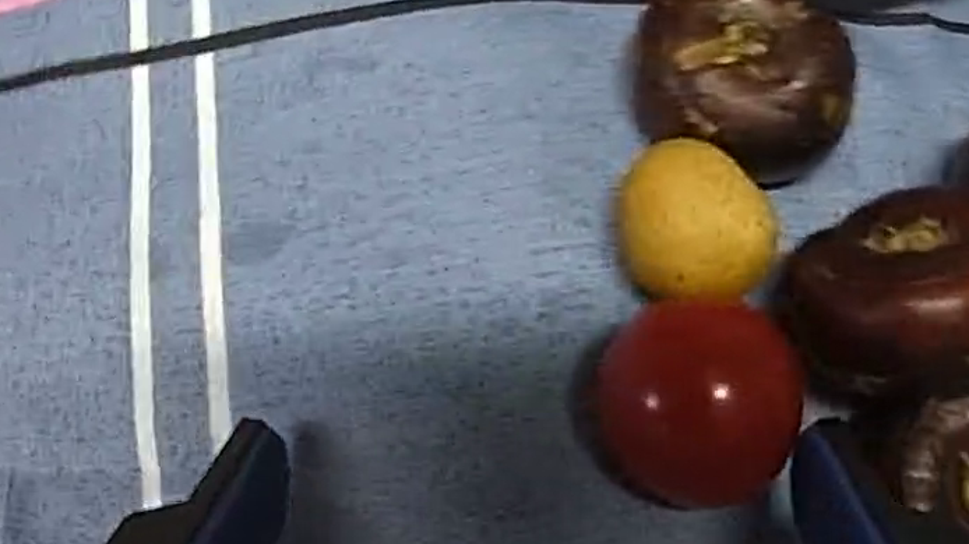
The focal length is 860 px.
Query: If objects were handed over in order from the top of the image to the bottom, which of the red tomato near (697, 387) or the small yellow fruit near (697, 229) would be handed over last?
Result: the red tomato
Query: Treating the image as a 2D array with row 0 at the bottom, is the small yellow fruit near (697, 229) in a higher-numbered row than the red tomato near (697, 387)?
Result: yes
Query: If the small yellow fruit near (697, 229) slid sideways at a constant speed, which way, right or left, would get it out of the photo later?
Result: left
